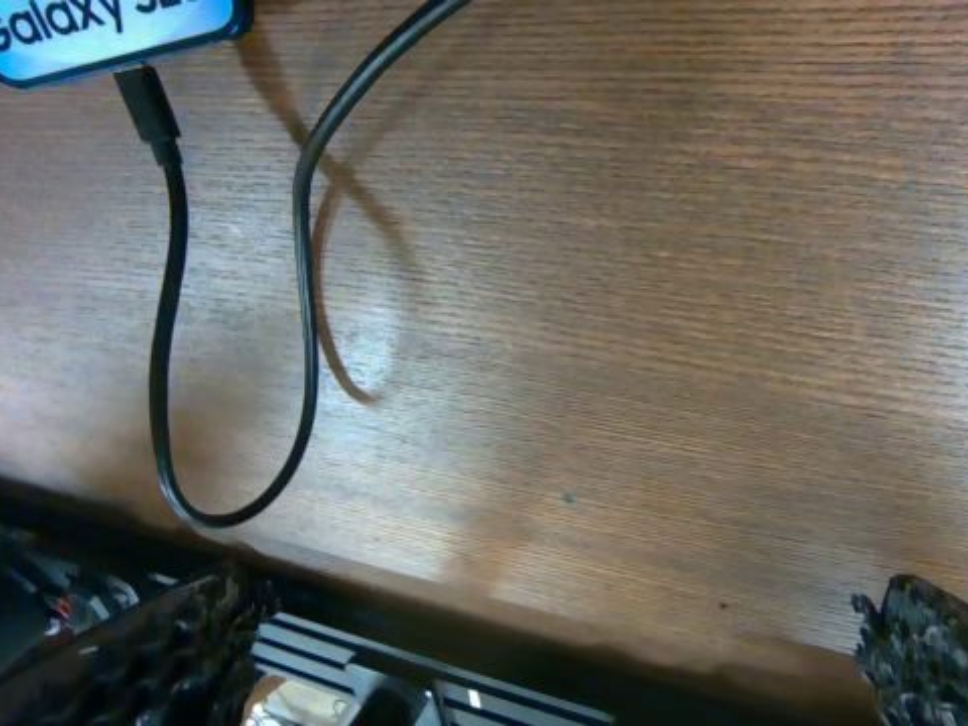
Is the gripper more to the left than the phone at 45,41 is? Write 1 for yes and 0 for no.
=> 0
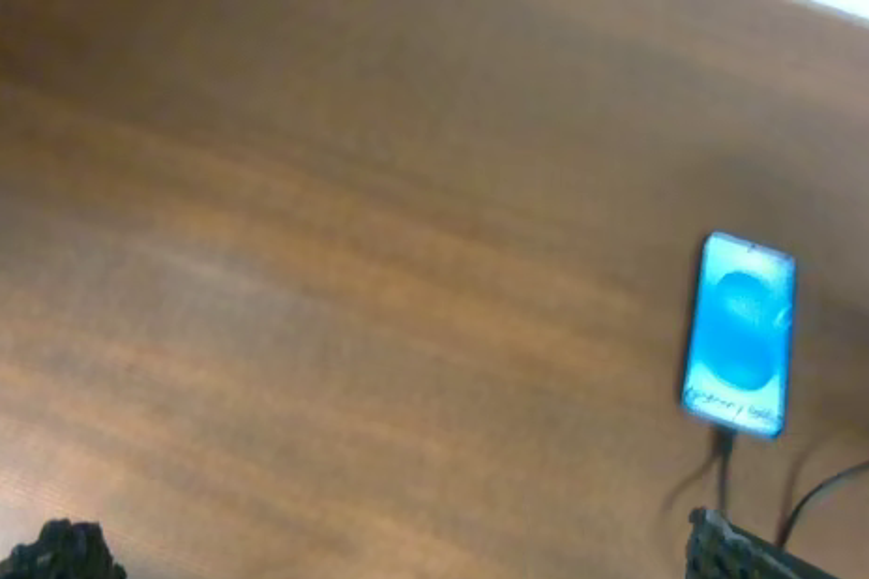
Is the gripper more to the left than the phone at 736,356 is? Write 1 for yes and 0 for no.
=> 1
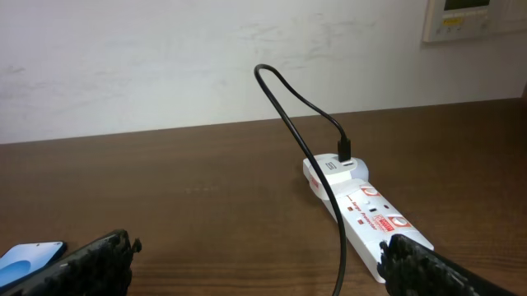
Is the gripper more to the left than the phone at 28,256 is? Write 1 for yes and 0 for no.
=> 0
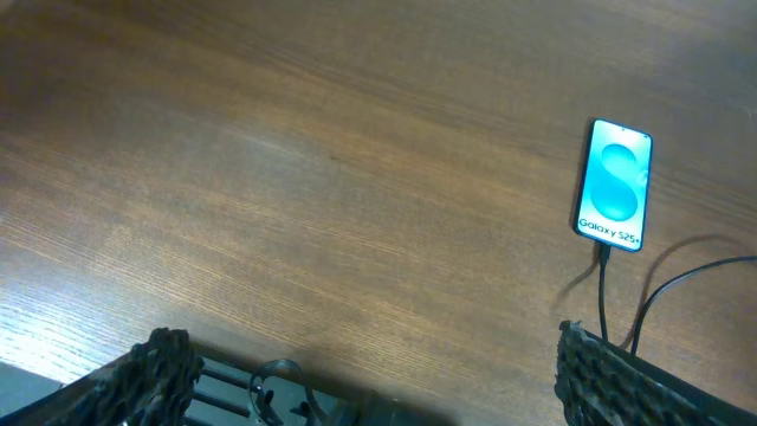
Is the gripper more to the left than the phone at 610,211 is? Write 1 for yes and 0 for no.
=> 1
